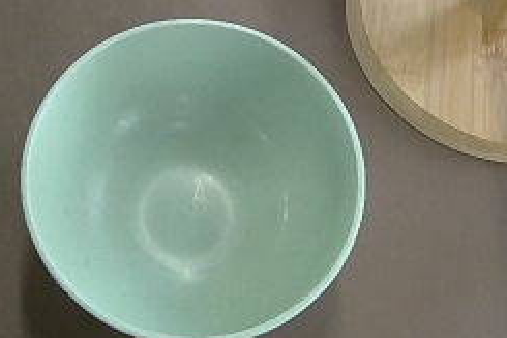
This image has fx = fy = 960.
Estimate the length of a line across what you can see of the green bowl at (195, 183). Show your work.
Actual span ≈ 13.3 cm
Edge pixels: (21, 182), (363, 182)
Span in the image = 363 - 21 = 342 px
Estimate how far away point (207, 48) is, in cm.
40.4
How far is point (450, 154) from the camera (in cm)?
44.1
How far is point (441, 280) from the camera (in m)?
0.416
